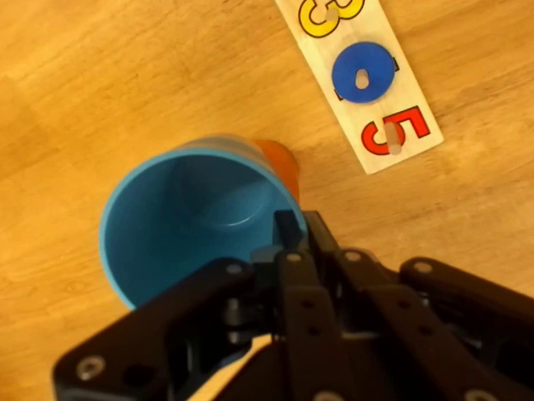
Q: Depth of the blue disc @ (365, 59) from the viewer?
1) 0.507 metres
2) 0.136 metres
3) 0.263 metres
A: 3
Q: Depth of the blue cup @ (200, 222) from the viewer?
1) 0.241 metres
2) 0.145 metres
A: 1
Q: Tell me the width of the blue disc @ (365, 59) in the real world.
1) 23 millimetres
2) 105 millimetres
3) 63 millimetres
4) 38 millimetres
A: 4
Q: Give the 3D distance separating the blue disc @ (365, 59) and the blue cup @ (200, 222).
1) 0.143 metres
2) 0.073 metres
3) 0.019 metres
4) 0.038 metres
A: 1
